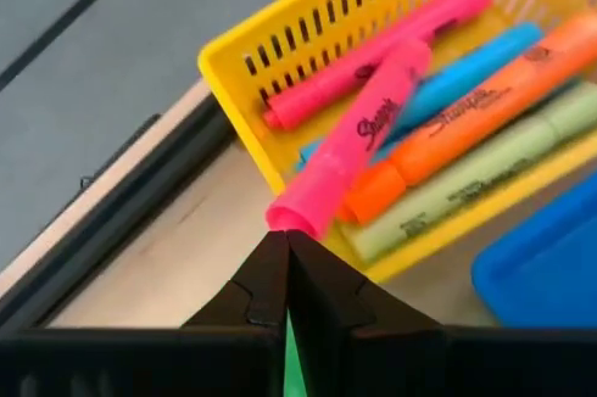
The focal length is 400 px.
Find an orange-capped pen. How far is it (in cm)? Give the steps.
Position in the image: (584, 38)
Opposite edges: (462, 99), (488, 135)
Span in the image = sqrt((488 - 462)^2 + (135 - 99)^2) = 44 px
Real span ≈ 1.7 cm
Distance = focal length * real span / span in the image = 400 * 1.7 / 44 = 15.5 cm
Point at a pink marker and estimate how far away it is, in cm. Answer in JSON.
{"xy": [459, 5], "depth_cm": 17.6}
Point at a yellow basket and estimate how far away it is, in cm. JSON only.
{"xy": [318, 21], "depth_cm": 17.1}
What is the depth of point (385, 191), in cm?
15.0
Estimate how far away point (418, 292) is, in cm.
16.3
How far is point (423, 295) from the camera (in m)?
0.162
